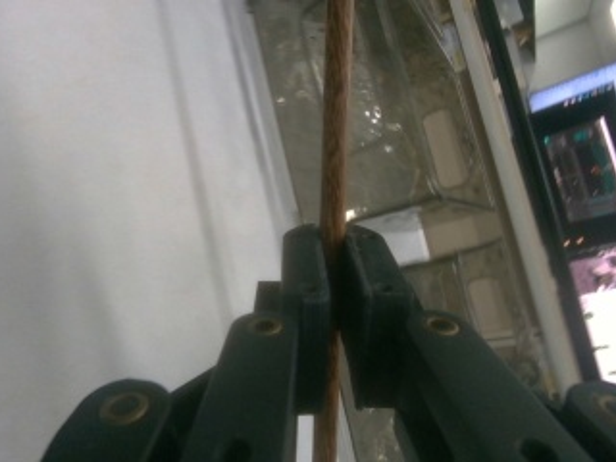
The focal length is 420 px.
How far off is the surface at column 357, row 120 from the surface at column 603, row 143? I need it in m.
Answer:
1.726
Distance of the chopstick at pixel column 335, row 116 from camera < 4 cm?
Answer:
no
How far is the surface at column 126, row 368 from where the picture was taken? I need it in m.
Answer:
0.123
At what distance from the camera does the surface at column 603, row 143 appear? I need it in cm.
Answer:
155.6
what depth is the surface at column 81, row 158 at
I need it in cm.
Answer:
12.8
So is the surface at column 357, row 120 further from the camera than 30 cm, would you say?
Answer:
no
